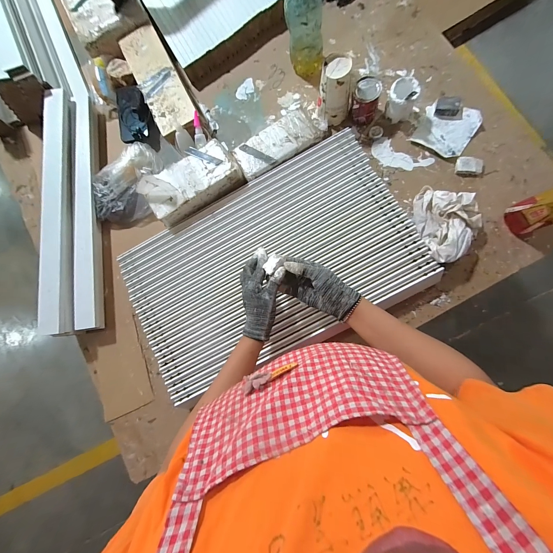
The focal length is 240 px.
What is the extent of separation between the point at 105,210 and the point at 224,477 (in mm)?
704

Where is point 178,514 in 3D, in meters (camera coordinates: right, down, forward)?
(-0.073, 0.177, 0.175)

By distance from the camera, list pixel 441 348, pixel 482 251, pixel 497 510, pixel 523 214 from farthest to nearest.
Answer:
1. pixel 482 251
2. pixel 523 214
3. pixel 441 348
4. pixel 497 510

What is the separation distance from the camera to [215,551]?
15.6 cm

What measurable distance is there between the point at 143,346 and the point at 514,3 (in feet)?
9.903

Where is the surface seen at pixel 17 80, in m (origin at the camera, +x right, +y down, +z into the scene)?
(-0.696, -0.526, 0.631)

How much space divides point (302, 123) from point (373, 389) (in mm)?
597

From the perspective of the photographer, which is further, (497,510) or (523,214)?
(523,214)

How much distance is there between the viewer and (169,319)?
576 mm

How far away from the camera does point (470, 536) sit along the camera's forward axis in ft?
0.422

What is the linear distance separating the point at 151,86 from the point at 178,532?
0.892 m

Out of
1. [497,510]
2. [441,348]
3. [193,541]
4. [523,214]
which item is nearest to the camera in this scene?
[497,510]

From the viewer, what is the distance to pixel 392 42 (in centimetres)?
62.7

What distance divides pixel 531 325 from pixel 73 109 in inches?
91.82

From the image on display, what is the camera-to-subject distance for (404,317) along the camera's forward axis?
0.544m

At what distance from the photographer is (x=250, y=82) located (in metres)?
0.685

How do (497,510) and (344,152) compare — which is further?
(344,152)

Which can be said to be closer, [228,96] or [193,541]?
[193,541]

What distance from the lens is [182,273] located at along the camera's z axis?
59.0cm

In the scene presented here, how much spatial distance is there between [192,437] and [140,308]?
1.424ft

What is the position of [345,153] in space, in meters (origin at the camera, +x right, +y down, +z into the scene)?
(0.165, -0.295, 0.565)

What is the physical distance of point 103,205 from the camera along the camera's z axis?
639mm

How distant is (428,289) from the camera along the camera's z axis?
543 mm
